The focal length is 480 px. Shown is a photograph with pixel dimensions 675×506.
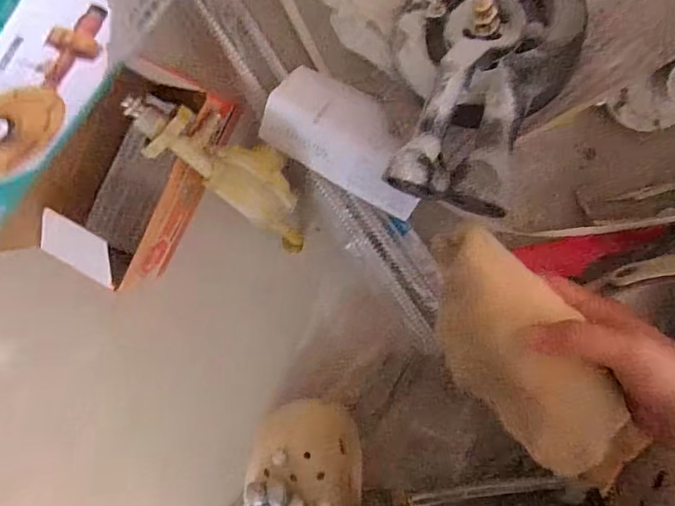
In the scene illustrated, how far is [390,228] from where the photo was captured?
412 millimetres

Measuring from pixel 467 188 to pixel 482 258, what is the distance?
40 mm

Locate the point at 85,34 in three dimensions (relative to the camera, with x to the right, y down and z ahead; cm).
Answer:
(-9.3, -8.1, 18.1)

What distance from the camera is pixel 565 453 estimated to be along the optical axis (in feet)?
0.87

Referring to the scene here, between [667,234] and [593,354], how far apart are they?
0.21 m

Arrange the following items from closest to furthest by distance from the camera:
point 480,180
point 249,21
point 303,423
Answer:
point 480,180, point 249,21, point 303,423

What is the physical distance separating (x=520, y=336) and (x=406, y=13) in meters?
0.25

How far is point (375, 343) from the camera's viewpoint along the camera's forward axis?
44.7 cm

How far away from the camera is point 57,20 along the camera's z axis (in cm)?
16.7

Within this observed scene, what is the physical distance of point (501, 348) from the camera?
0.27 metres

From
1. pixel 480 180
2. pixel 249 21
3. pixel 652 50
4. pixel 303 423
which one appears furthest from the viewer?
pixel 303 423

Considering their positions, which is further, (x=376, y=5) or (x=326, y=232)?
(x=326, y=232)

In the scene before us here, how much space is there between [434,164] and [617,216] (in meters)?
0.21

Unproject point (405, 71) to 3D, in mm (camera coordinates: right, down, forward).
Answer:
(52, -137, 353)

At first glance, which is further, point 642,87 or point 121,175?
point 121,175

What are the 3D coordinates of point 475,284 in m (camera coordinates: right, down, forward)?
(0.079, 0.018, 0.270)

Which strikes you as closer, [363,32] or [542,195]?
[363,32]

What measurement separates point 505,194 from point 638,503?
0.27 m

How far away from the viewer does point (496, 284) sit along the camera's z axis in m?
0.27

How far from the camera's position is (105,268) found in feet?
1.31

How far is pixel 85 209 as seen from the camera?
0.44 metres

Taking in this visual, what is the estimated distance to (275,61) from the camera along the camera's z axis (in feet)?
1.32

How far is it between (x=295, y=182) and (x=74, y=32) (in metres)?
0.26
